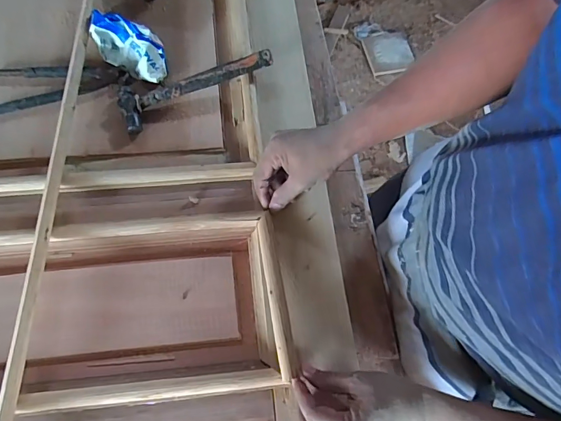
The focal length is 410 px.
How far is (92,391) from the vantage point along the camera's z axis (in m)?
0.455

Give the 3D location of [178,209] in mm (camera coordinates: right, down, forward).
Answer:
(-143, -1, 563)

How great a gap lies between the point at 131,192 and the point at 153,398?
27.1 cm

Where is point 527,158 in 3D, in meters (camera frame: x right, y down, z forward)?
(0.170, -0.036, 0.298)

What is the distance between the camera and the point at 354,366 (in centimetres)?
51.4

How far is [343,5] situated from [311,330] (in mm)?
1888

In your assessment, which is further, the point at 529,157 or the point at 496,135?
the point at 496,135

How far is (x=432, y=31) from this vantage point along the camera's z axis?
198.7 cm

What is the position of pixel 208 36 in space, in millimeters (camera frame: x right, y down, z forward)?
(-124, -298, 692)

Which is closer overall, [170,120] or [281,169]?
[281,169]

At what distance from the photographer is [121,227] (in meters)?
0.532

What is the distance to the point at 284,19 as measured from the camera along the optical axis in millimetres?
743

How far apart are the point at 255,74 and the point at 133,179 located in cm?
25.3

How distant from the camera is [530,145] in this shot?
0.293 meters

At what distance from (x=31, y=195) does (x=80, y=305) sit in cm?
17.6

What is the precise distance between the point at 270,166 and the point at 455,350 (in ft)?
1.010

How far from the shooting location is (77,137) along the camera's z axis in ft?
1.967

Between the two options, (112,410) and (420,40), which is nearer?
(112,410)

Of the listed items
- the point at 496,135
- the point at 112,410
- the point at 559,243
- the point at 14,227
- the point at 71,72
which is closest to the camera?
the point at 559,243

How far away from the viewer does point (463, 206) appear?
37.5cm

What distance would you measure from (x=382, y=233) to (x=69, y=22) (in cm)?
63.1

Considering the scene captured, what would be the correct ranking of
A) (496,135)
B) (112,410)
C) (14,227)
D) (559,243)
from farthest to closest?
(14,227) > (112,410) > (496,135) > (559,243)

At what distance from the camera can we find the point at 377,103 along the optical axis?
1.612 feet
